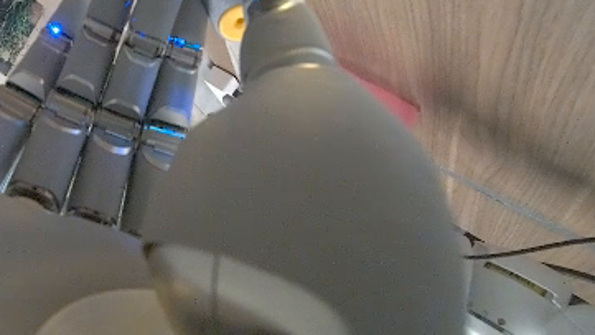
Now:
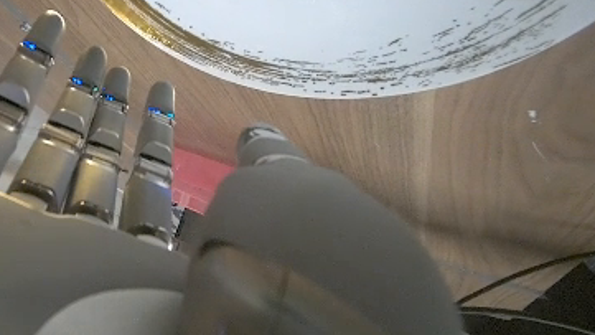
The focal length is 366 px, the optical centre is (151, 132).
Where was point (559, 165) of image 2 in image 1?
out of view
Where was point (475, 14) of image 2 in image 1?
out of view
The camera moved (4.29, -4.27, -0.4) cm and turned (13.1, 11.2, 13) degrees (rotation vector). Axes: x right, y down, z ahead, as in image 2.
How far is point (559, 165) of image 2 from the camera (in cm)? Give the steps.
In image 1: out of view, so can't triangulate
Depth by eye ≈ 23.0 cm
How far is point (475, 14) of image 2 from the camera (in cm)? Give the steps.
In image 1: out of view, so can't triangulate
Depth by eye ≈ 16.8 cm
